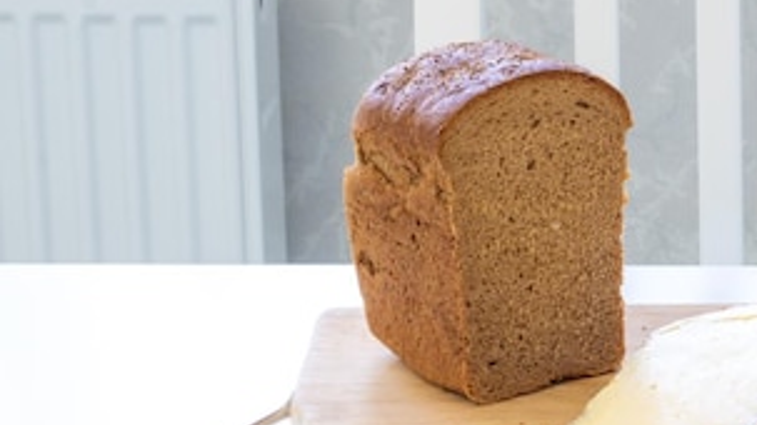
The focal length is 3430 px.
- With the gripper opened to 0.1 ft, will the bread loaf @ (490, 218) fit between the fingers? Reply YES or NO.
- NO
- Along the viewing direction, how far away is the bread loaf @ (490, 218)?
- 4.1 ft
